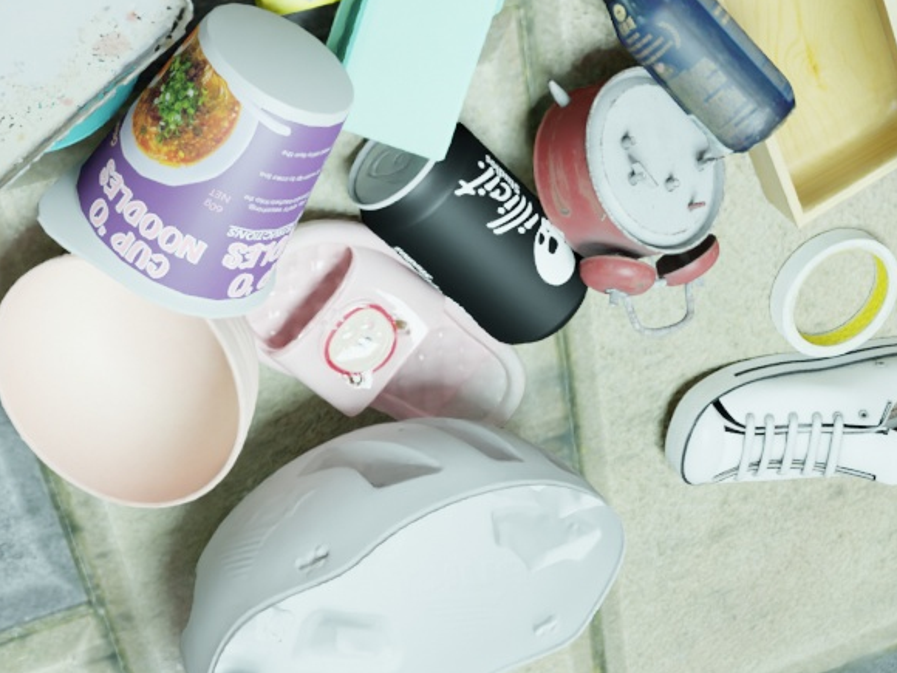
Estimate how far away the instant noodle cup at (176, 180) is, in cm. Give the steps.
Opposite edges: (294, 22), (130, 289)
True size across the line of sight ≈ 15.7 cm
Size in pixels = √((294 − 130)² + (289 − 22)²) = 313 px
Focal length ≈ 1420 px
Depth = focal length × true size ÷ size in pixels = 1420 × 15.7 ÷ 313 = 71.2 cm
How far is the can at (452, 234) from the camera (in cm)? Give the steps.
Opposite edges: (369, 140), (570, 320)
True size across the line of sight ≈ 15.9 cm
Size in pixels = √((570 − 369)² + (320 − 140)²) = 270 px
Depth = focal length × true size ÷ size in pixels = 1420 × 15.9 ÷ 270 = 83.6 cm
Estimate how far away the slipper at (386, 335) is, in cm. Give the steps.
Opposite edges: (275, 267), (509, 418)
True size across the line of sight ≈ 16.9 cm
Size in pixels = √((509 − 275)² + (418 − 267)²) = 278 px
Depth = focal length × true size ÷ size in pixels = 1420 × 16.9 ÷ 278 = 86.3 cm
